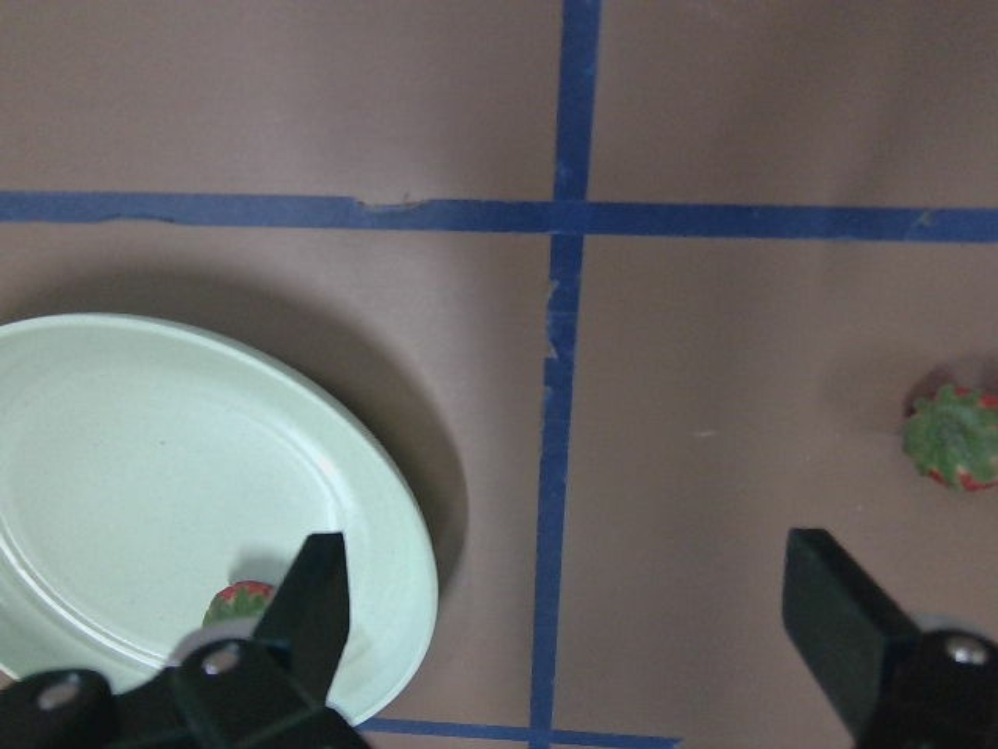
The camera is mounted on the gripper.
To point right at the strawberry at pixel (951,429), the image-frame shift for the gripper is up.
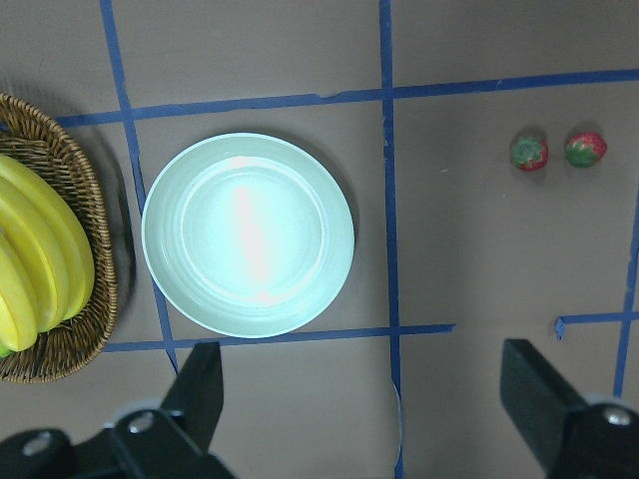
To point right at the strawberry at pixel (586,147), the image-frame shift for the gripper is up.
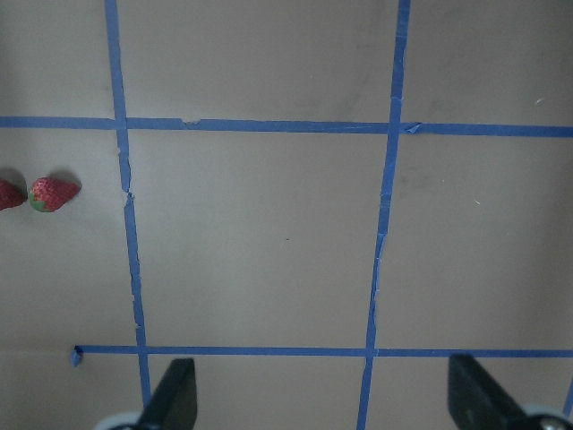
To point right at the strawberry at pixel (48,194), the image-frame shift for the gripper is up.
